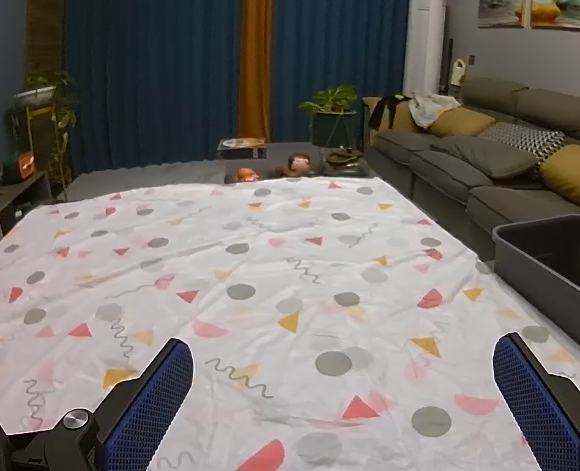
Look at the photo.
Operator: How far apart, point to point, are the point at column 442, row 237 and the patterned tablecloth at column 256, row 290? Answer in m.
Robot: about 0.30 m
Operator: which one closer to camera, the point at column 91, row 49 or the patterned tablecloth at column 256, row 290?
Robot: the patterned tablecloth at column 256, row 290
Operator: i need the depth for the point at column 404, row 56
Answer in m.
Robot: about 3.26 m
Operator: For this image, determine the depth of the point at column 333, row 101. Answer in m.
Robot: about 1.53 m
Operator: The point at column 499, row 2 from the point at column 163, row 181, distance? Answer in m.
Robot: about 3.10 m
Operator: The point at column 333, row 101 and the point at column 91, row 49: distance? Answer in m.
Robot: about 2.56 m
